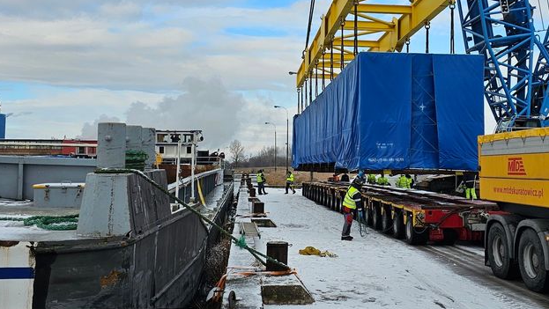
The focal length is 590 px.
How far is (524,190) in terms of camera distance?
7841mm

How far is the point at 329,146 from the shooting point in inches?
693

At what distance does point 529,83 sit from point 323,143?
39.8ft

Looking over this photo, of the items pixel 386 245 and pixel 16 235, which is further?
pixel 386 245

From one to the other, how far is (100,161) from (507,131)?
6.47 meters

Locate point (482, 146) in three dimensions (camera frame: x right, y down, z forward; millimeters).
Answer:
(3387, -123, 9362)

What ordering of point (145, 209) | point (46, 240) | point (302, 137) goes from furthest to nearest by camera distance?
point (302, 137) → point (145, 209) → point (46, 240)

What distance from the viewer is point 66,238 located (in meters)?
5.12

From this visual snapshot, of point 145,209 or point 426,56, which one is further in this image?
point 426,56

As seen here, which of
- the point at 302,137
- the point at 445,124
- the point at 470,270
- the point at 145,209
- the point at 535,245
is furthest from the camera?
the point at 302,137

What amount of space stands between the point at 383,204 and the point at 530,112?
1465 centimetres

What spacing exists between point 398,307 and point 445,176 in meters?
10.9

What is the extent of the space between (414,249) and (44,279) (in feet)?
27.4

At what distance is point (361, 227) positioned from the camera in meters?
15.5

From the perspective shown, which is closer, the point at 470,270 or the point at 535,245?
the point at 535,245

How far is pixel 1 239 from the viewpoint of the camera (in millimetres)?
4802

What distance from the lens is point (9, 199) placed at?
28.3 ft

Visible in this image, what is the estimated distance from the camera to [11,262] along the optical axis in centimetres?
477

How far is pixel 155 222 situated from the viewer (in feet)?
21.3

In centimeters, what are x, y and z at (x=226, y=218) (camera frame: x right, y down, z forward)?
(-165, 224, 2138)

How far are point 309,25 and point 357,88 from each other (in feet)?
37.9

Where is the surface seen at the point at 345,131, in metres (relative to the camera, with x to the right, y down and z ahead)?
(1.76, -0.56, 14.41)

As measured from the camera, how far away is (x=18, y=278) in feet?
15.7
